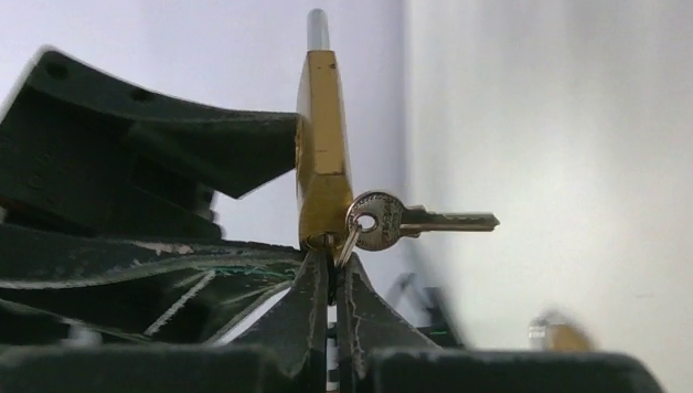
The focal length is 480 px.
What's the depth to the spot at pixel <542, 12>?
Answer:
About 30.0 centimetres.
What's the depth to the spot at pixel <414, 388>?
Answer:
About 3.2 centimetres.
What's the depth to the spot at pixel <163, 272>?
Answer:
About 17.0 centimetres.
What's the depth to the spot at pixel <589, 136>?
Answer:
About 25.6 centimetres.
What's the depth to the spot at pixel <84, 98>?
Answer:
About 17.9 centimetres.
